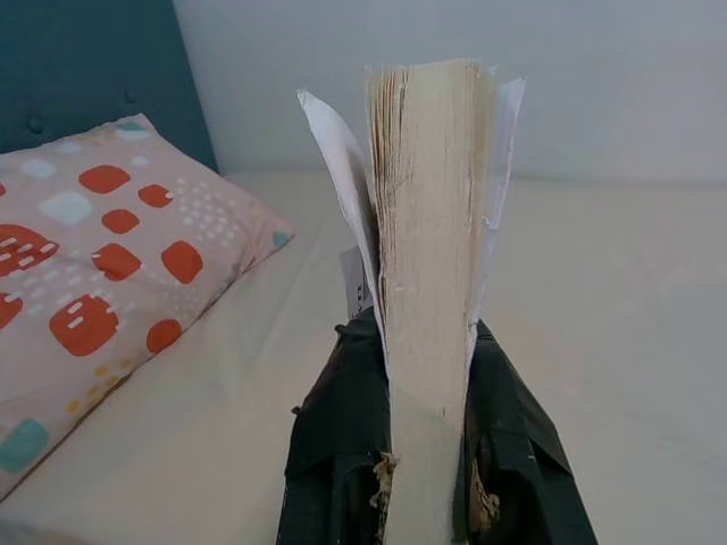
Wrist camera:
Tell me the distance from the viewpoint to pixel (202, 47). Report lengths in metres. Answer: 0.985 m
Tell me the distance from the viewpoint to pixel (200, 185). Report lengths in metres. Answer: 0.738 m
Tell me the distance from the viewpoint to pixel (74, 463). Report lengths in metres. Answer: 0.493 m
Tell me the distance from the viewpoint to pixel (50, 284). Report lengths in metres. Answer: 0.522 m
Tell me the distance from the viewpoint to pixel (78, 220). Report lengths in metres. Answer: 0.581 m
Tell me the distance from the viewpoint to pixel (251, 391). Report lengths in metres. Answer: 0.537 m
